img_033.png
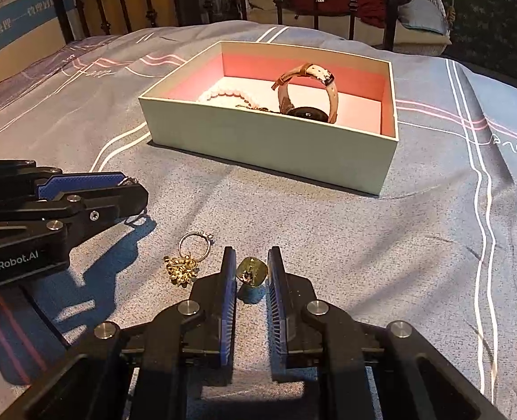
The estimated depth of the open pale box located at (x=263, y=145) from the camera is 0.187 m.
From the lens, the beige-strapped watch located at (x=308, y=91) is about 0.279 m away.
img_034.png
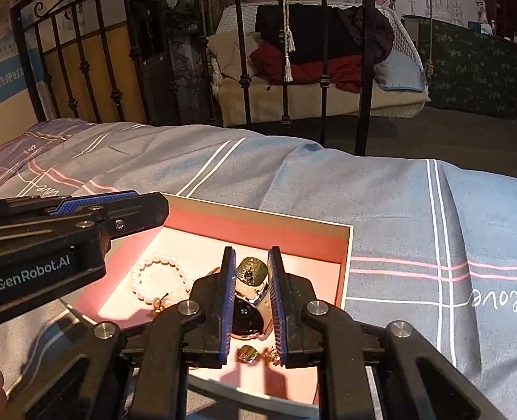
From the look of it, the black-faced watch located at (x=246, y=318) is 0.201 m from the camera.
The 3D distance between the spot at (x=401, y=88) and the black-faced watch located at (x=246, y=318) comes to 1.267 m.
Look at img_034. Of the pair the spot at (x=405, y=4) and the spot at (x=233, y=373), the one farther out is the spot at (x=405, y=4).
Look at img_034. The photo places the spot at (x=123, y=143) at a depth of 0.432 m.
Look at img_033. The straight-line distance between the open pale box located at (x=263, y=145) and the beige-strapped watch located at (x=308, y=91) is 0.135 m.
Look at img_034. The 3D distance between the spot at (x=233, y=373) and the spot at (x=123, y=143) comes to 0.411 m.
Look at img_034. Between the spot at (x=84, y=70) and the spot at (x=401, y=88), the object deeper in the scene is the spot at (x=401, y=88).
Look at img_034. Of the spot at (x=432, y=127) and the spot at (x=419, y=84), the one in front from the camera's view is the spot at (x=419, y=84).
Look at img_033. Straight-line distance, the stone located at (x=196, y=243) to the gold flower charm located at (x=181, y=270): 0.020 m.
